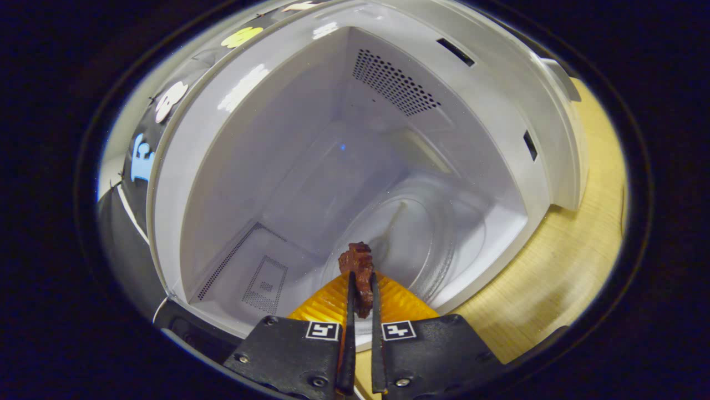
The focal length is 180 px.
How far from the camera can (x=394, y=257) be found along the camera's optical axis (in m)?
0.204

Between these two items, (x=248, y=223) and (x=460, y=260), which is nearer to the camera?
(x=460, y=260)

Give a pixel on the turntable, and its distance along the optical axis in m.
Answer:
[410, 233], 0.209 m

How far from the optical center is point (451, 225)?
16.5 cm

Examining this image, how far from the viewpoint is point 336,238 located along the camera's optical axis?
347 mm

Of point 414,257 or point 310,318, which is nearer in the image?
point 310,318

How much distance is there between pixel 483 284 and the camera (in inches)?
4.45

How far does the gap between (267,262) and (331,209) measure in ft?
0.544

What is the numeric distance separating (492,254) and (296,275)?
30.1 cm

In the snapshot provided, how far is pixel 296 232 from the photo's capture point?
0.334 m

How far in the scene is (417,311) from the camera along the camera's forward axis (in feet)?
0.259

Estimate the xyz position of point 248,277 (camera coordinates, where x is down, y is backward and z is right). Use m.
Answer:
(0.125, -0.206, -0.161)

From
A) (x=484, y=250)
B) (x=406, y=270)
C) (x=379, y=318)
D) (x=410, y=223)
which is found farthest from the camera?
(x=410, y=223)

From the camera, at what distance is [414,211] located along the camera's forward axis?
22.7 centimetres

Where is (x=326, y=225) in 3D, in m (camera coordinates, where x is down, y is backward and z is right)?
(0.050, -0.343, -0.058)

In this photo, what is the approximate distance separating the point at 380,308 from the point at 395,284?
35 mm

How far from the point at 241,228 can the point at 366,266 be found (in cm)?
23.4

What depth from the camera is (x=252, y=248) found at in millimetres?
260
